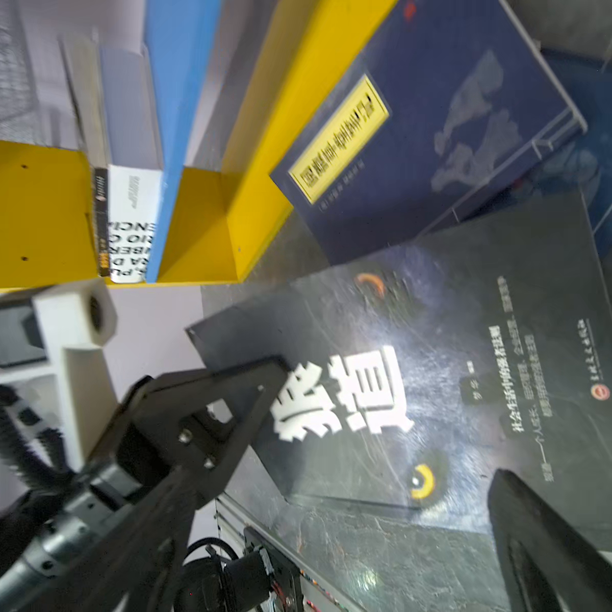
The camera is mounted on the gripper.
<question>Suppose a half-photo thumbnail must exclude the black book located at (449, 349). Which half, right or left, should it show?
1) left 2) right</question>
<answer>1) left</answer>
<question>If the camera had to face the black book located at (449, 349) squarely, which way would it rotate, left or right?
1) right 2) left</question>
<answer>1) right</answer>
